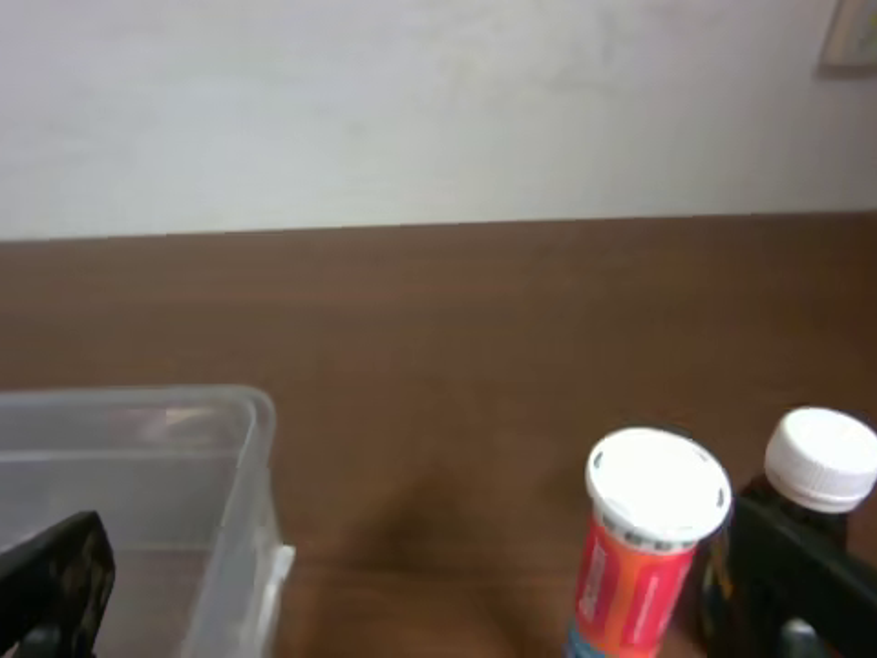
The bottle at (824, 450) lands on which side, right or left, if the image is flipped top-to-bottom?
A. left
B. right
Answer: B. right
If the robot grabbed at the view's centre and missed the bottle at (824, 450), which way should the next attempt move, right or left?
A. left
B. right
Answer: B. right
